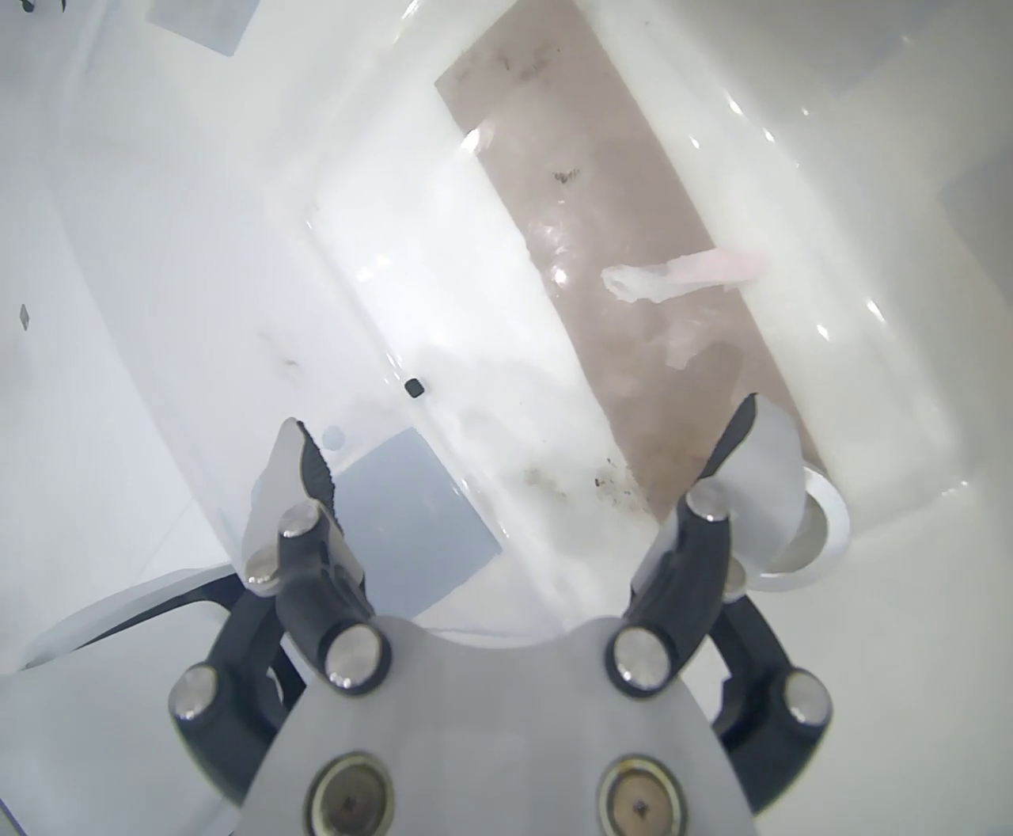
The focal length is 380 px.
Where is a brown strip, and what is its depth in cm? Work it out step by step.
Location: (592, 157)
Edge pixels: (546, 293), (699, 216)
Size in pixels = √((699 − 546)² + (293 − 216)²) = 171 px
True size ≈ 5.9 cm
Depth = focal length × true size ÷ size in pixels = 380 × 5.9 ÷ 171 = 13.1 cm
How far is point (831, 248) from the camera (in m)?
0.114
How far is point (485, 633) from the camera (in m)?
0.200
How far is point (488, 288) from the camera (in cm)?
16.1
